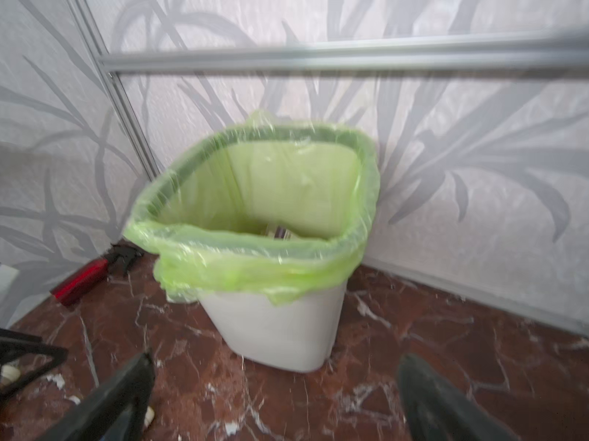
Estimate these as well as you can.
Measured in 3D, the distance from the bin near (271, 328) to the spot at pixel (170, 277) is 138 mm.
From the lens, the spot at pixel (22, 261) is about 544 mm away.
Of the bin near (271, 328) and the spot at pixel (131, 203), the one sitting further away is the spot at pixel (131, 203).
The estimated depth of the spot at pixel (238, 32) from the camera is 441 mm.
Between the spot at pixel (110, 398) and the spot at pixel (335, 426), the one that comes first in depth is the spot at pixel (110, 398).
